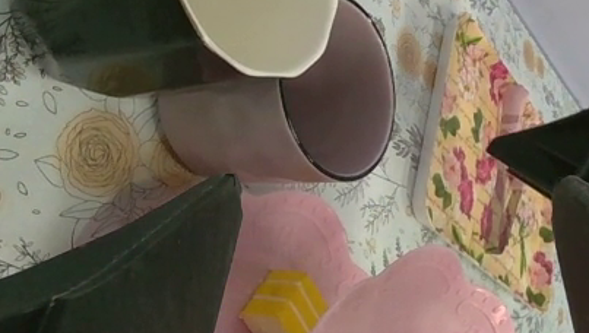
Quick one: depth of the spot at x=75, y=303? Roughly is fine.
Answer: It's roughly 8 cm from the lens.
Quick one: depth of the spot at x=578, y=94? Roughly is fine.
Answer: It's roughly 89 cm from the lens.
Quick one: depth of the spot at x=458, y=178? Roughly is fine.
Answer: It's roughly 55 cm from the lens.
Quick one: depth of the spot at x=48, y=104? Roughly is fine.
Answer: It's roughly 28 cm from the lens.
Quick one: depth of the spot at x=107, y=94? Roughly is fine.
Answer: It's roughly 26 cm from the lens.
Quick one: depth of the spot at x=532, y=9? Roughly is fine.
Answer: It's roughly 73 cm from the lens.
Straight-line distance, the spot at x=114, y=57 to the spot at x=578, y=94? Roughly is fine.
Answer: Around 82 cm, point to point.
